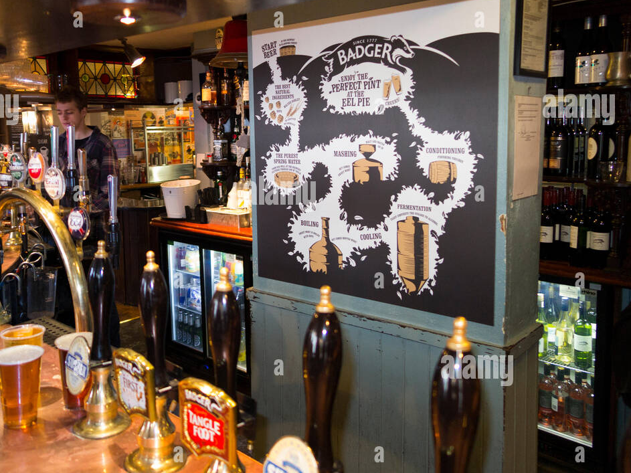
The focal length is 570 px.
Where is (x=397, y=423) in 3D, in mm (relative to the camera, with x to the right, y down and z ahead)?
(329, 755, 2330)

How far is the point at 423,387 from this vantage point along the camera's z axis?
2244 millimetres

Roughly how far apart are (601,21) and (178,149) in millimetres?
7130

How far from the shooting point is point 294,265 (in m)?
2.68

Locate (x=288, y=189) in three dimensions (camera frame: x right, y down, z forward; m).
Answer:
(-0.13, -0.22, 2.67)

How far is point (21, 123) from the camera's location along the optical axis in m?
8.28

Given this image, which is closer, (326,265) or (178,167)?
(326,265)

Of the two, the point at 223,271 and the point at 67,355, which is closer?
the point at 223,271

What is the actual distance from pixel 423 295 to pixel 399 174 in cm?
49

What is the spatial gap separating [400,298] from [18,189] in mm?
1463

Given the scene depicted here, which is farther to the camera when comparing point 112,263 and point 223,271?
point 112,263

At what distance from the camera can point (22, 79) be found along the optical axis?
5.83 metres

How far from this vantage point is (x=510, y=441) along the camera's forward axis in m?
2.14

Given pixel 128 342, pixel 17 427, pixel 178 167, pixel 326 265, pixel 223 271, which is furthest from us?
pixel 178 167

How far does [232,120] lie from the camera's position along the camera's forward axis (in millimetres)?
6243

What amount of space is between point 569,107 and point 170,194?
286 centimetres

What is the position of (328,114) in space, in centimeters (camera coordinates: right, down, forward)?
(5, -54, 248)

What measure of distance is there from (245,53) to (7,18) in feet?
6.47

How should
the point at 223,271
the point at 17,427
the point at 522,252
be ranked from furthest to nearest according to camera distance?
the point at 522,252
the point at 17,427
the point at 223,271

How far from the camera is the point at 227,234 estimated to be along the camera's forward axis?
393 cm

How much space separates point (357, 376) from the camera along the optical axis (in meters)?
2.46

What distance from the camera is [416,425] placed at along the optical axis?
226 centimetres

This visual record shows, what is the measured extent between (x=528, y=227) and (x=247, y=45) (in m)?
1.68
